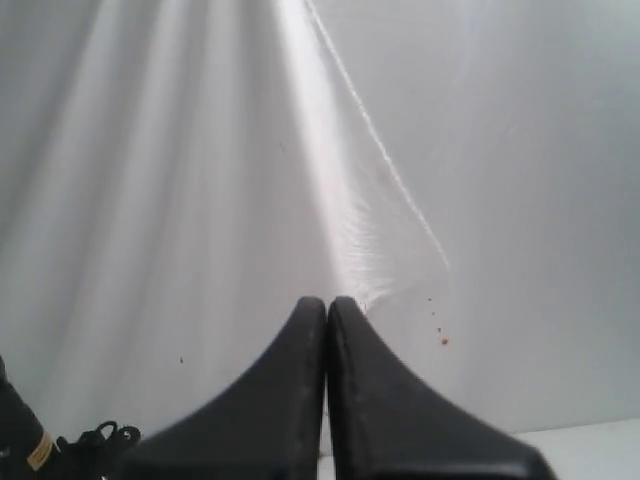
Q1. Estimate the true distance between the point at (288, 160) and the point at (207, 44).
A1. The direct distance between the point at (288, 160) and the point at (207, 44) works out to 199 mm.

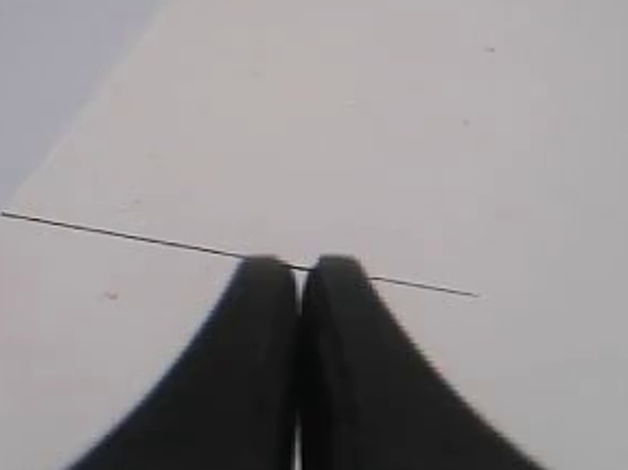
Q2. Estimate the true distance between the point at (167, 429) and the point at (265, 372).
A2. The direct distance between the point at (167, 429) and the point at (265, 372) works out to 12 mm.

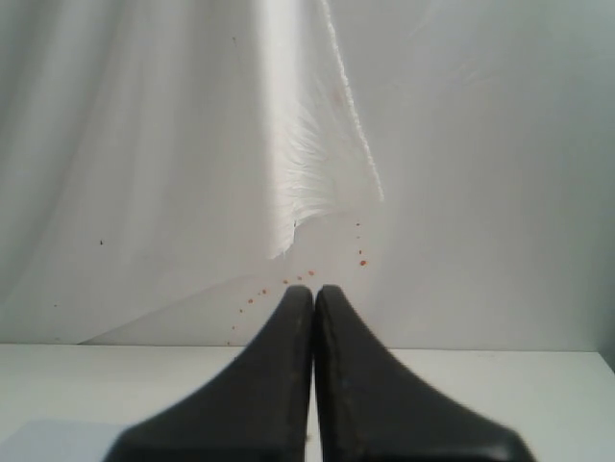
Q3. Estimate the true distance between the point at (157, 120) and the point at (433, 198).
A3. The direct distance between the point at (157, 120) and the point at (433, 198) works out to 397 mm.

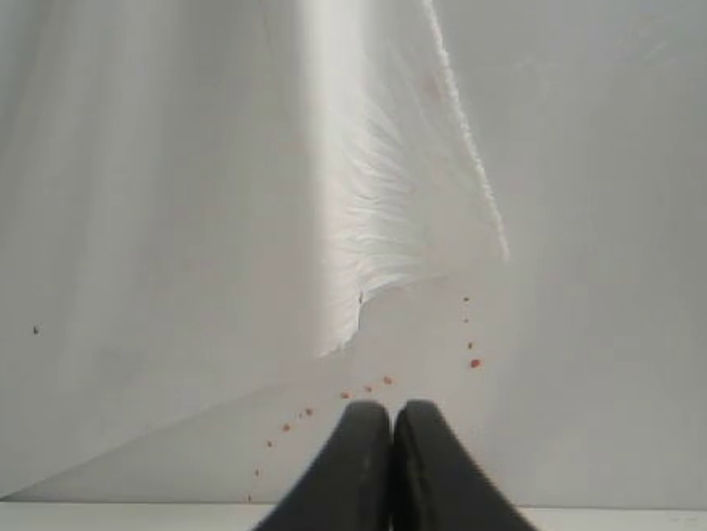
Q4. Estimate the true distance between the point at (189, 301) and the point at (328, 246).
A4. The direct distance between the point at (189, 301) and the point at (328, 246) works out to 151 mm.

